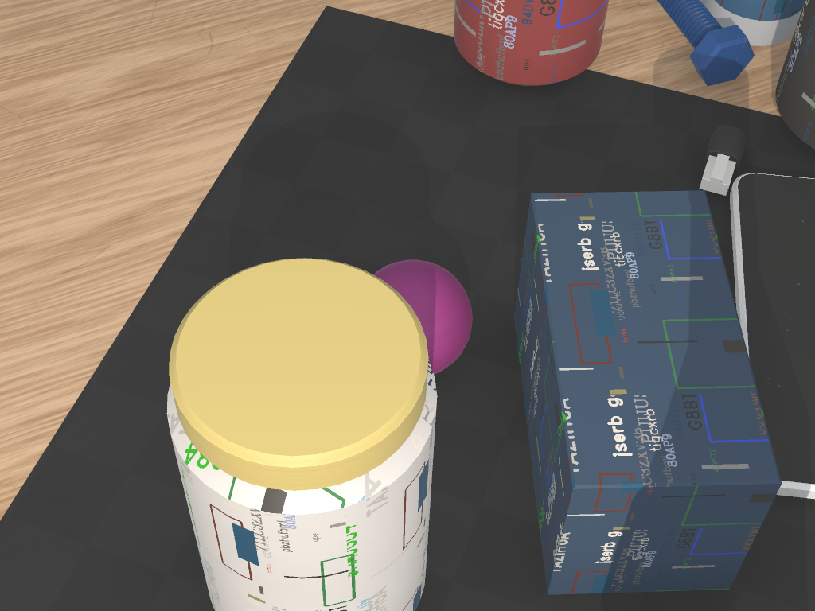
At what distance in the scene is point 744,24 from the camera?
586 millimetres

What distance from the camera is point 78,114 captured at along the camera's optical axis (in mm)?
557

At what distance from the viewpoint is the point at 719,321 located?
39.8 cm

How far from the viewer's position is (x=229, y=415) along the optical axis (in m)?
0.307

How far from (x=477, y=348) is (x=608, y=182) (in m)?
0.107

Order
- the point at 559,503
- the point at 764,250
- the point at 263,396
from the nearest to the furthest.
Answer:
the point at 263,396 < the point at 559,503 < the point at 764,250

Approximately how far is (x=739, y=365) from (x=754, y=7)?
9.97 inches

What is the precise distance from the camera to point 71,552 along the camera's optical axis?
0.422 meters

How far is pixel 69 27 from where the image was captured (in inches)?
23.37

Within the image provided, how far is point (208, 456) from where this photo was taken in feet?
1.022

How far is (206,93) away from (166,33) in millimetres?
48

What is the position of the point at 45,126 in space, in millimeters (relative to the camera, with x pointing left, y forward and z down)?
(160, 551, -79)

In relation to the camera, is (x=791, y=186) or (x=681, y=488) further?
(x=791, y=186)

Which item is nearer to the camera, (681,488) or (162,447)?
(681,488)

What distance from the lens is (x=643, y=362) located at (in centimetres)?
38.8

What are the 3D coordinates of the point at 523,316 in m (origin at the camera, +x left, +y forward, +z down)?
(-0.043, 0.460, 0.004)
